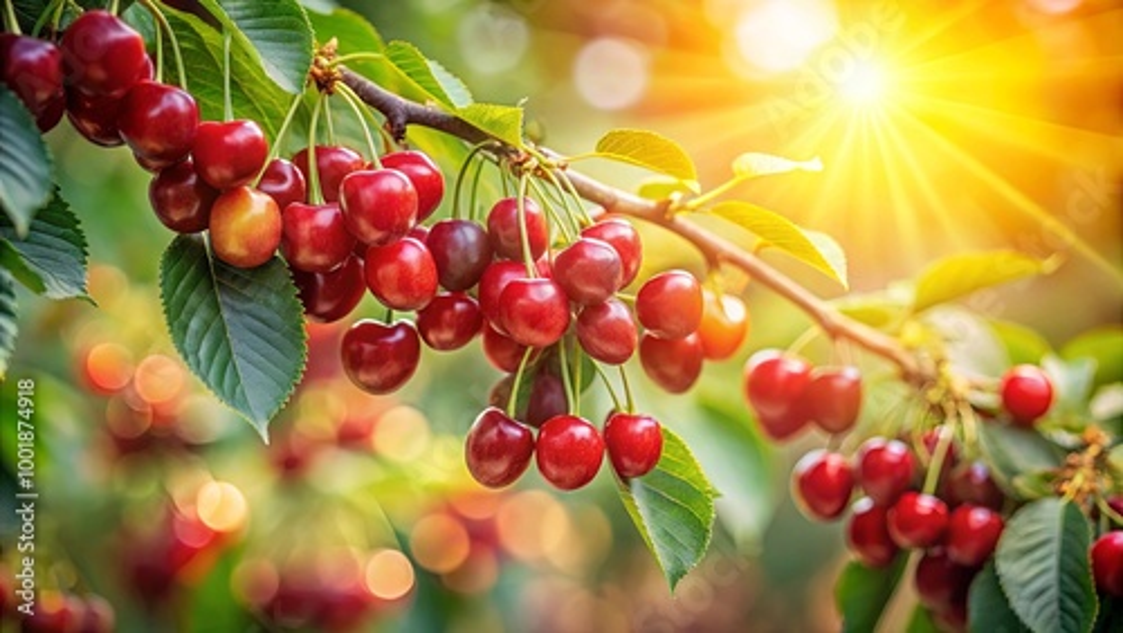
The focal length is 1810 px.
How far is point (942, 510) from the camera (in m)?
0.643
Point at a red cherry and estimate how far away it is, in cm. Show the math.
Location: (497, 447)
Edge pixels: (497, 409), (497, 485)
Size in the image = 485 - 409 = 76 px
Physical size ~ 2.2 cm
Distance from the camera = focal length * physical size / size in the image = 1810 * 2.2 / 76 = 52.4 cm
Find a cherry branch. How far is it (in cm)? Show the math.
Location: (656, 216)
Edge pixels: (342, 72), (935, 373)
Size in the image = sqrt((935 - 342)**2 + (373 - 72)**2) = 665 px
Physical size ~ 22.8 cm
Distance from the camera = focal length * physical size / size in the image = 1810 * 22.8 / 665 = 62.1 cm
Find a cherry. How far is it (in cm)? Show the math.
Location: (104, 54)
Edge pixels: (68, 30), (140, 79)
Size in the image = sqrt((140 - 68)**2 + (79 - 30)**2) = 87 px
Physical size ~ 2.2 cm
Distance from the camera = focal length * physical size / size in the image = 1810 * 2.2 / 87 = 45.8 cm
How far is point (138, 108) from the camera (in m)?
0.472
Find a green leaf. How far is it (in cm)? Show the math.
Location: (234, 326)
Edge pixels: (178, 236), (284, 402)
Size in the image = sqrt((284 - 178)**2 + (402 - 236)**2) = 197 px
Physical size ~ 5.4 cm
Distance from the camera = focal length * physical size / size in the image = 1810 * 5.4 / 197 = 49.6 cm
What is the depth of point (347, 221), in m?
0.497
